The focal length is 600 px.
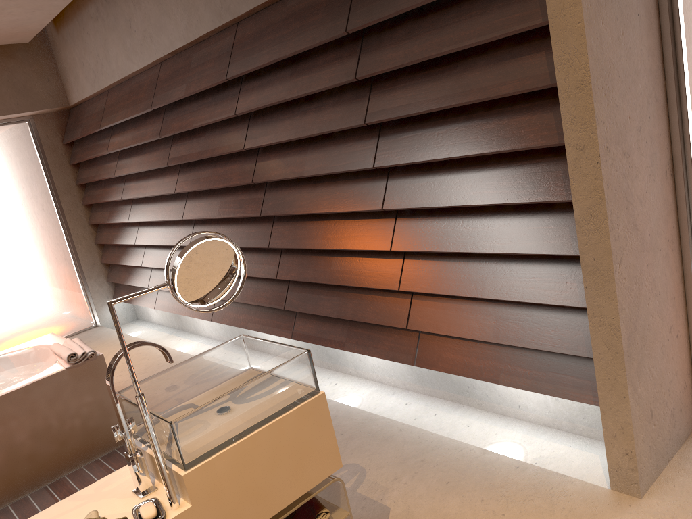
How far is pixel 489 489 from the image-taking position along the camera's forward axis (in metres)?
2.14

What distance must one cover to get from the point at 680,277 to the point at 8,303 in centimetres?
518

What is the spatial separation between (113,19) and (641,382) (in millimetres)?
3951

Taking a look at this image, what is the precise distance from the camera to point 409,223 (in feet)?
8.64

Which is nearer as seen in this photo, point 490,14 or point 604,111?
point 604,111

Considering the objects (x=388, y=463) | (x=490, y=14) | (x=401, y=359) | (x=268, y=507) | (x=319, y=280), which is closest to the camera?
(x=268, y=507)

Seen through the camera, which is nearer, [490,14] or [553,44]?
[553,44]

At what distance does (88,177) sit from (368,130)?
3.52 metres

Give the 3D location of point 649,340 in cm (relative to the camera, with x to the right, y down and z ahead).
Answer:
(98, 26, 194)

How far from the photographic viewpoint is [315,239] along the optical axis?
10.2 feet

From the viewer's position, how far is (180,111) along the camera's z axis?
383cm

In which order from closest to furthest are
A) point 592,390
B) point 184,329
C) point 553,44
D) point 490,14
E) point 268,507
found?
point 268,507
point 553,44
point 490,14
point 592,390
point 184,329

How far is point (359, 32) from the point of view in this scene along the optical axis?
2.57 m

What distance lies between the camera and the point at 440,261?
2.58 m

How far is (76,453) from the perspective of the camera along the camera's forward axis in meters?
2.97

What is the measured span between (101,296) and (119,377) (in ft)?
5.86

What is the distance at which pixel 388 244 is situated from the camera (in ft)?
8.87

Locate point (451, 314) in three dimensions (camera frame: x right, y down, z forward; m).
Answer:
(0.46, 0.24, 2.60)

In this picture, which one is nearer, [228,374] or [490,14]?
[228,374]

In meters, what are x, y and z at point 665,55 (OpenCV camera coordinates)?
(1.03, -0.66, 1.94)

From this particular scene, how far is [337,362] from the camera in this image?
360 cm

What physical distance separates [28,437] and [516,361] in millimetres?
2266

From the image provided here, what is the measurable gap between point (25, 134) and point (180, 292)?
4799 mm
